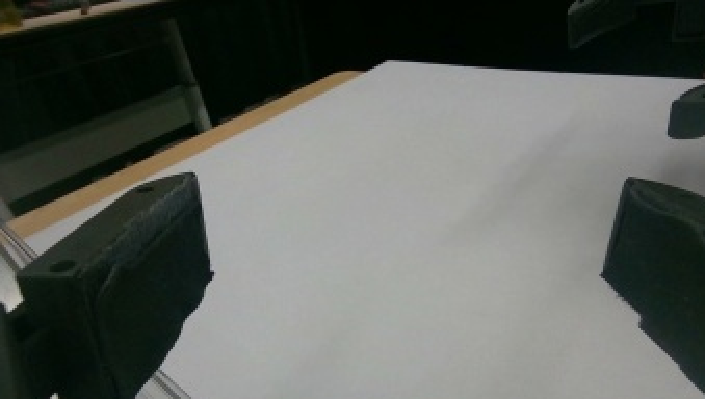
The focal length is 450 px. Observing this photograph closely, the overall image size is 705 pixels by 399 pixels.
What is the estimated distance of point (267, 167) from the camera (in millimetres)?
416

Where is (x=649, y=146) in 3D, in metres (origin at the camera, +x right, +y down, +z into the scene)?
(0.242, -0.043, 0.354)

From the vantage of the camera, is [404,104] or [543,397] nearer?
[543,397]

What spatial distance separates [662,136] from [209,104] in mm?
2274

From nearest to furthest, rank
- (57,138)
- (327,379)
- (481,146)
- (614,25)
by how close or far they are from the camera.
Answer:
(327,379), (614,25), (481,146), (57,138)

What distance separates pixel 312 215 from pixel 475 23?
1.09m

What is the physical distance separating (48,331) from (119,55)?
82.39 inches

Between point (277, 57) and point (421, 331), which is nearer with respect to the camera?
point (421, 331)

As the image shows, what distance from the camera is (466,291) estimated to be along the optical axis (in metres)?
0.24

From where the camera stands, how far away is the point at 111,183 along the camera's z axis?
48.2 centimetres

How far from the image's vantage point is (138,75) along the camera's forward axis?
1.96m

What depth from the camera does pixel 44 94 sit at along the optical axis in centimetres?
172.1

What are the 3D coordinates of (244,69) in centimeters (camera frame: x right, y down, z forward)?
(-57.2, -69.2, 244.6)

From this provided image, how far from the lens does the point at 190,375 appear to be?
0.22 meters

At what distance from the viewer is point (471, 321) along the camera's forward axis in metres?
0.23

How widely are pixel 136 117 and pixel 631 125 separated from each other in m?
1.71

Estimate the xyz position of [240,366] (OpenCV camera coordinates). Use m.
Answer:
(-0.055, 0.083, 0.222)

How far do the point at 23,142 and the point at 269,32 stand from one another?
1318 millimetres

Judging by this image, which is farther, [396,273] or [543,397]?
[396,273]

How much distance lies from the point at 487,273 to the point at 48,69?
6.393ft

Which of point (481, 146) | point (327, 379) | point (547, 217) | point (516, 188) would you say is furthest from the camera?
point (481, 146)

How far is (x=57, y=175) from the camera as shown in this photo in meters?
1.57

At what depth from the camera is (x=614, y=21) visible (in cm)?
25.7
